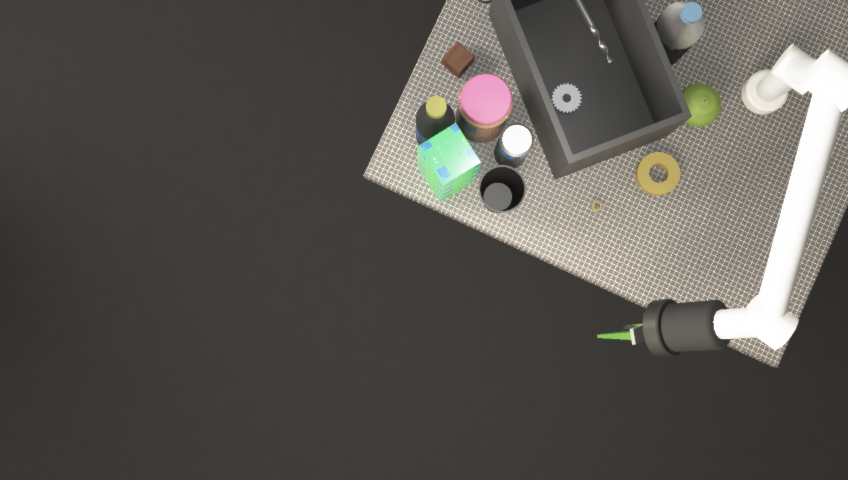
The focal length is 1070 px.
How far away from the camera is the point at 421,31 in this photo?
255.4cm

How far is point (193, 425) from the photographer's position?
2.47m

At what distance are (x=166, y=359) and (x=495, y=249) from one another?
0.81 metres

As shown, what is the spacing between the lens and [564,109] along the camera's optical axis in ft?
5.76

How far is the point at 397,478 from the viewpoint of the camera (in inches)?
96.96

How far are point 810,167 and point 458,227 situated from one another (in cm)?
125.1

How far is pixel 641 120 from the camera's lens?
177.3 centimetres

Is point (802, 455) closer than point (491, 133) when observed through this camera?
No

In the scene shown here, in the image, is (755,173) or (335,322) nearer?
(755,173)

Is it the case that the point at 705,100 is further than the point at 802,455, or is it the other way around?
the point at 802,455

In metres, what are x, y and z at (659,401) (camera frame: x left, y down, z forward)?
(-0.548, 0.376, 2.480)

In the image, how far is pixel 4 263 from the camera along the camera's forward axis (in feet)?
8.21

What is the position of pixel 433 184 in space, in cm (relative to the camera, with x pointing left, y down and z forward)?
(-1.5, -8.8, 168.1)

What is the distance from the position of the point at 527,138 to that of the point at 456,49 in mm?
218

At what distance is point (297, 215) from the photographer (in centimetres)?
251.5

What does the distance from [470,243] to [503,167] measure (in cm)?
85.0

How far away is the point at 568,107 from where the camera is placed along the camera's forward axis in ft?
5.76
